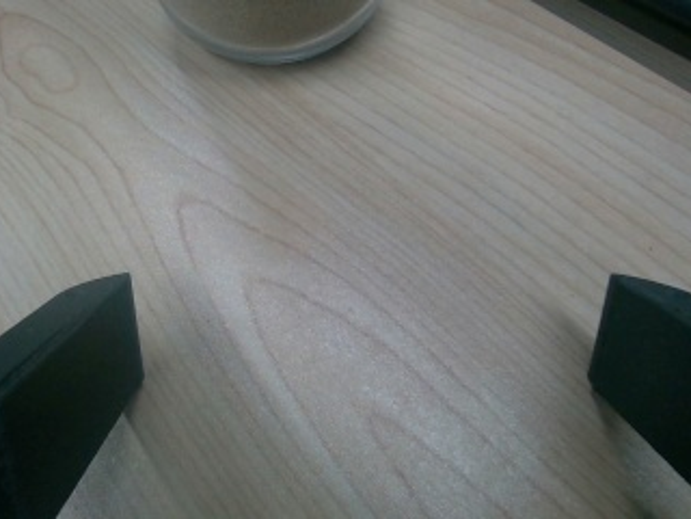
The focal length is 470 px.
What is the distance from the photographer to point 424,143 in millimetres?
102

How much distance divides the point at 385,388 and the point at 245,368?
0.078ft

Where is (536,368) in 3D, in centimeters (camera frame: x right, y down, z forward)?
(3.2, 1.8, 8.0)

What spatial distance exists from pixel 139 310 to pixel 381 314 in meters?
0.043

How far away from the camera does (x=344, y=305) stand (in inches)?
3.32

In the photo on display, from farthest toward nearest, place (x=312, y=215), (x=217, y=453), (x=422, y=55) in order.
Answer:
(x=422, y=55)
(x=312, y=215)
(x=217, y=453)

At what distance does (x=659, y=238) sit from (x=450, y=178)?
0.041 meters

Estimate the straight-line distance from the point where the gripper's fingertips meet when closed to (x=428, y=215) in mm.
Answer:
28

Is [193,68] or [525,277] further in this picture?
[193,68]

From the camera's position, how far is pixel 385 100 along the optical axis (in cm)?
10.7

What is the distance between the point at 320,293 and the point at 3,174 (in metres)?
0.073

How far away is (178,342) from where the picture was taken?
8.0cm

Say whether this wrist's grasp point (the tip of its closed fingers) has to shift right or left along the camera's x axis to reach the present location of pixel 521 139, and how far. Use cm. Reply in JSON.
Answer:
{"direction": "right", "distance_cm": 3.4}

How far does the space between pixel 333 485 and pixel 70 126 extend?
93 mm

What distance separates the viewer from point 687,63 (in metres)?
0.114

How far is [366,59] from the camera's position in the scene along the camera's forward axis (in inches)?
4.44

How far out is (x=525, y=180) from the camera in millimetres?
98

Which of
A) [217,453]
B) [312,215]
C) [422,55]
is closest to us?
[217,453]

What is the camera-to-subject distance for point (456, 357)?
81mm

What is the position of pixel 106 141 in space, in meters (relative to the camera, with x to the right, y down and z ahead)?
(-0.052, -0.026, 0.100)

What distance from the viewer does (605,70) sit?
4.44 inches

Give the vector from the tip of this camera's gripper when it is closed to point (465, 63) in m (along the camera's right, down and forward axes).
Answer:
(0.025, -0.053, 0.000)

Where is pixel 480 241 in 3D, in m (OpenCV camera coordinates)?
(0.026, -0.004, 0.091)

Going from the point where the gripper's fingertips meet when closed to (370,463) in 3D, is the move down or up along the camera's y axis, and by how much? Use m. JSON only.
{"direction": "down", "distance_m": 0.025}

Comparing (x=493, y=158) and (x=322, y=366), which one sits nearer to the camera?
(x=322, y=366)

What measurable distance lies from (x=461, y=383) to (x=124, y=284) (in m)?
0.055

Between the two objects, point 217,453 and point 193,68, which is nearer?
point 217,453
